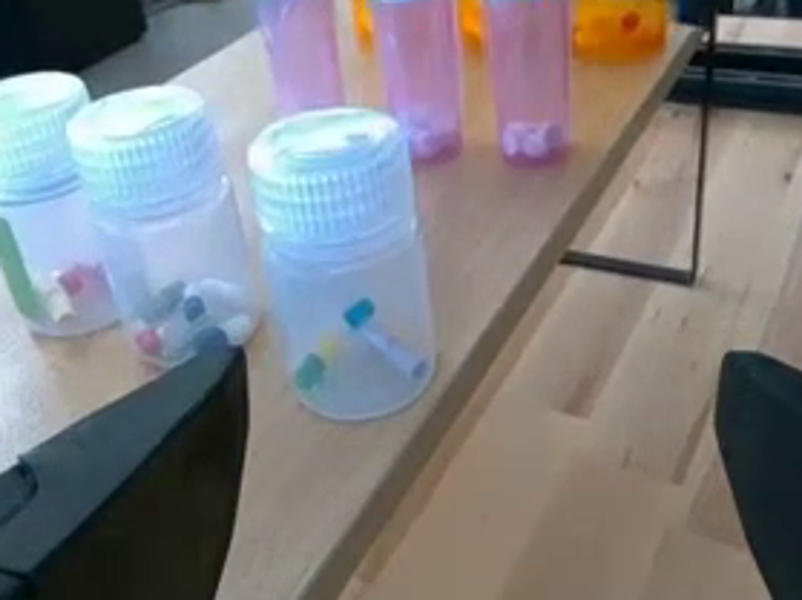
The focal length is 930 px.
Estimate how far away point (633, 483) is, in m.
0.37
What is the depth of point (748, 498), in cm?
9.9
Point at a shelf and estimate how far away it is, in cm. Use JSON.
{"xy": [561, 150], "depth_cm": 29.6}
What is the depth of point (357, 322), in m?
0.20
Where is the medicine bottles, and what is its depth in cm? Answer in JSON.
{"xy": [346, 256], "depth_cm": 18.6}
